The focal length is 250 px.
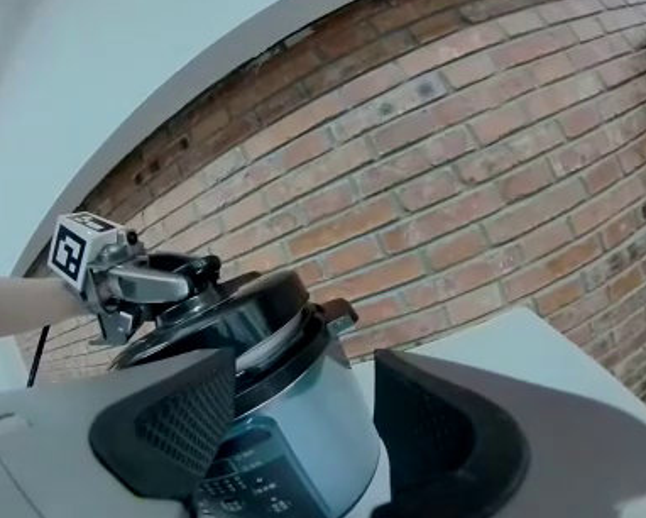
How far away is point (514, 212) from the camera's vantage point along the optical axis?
414 millimetres

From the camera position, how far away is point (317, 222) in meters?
0.501

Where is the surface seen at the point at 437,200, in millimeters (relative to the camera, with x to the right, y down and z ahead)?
(211, -103, 443)

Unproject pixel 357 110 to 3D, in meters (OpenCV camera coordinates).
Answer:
(0.071, -0.283, 0.442)

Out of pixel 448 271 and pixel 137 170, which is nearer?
pixel 448 271

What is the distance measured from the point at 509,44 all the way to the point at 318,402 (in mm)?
672

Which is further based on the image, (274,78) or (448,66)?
(274,78)

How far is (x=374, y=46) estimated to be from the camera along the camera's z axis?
16.01 inches

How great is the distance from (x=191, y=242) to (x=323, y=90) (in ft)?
1.525

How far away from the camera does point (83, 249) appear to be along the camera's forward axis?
8.11 inches

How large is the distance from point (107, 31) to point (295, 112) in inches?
23.77

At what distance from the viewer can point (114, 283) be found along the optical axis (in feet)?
0.745

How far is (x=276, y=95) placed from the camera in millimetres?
468

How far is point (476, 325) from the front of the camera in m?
0.463

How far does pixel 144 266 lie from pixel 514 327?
0.575 metres

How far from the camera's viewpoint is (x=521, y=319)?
1.323ft

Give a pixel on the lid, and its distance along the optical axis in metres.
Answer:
(203,300), 0.235 metres

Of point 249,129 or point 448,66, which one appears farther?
point 249,129
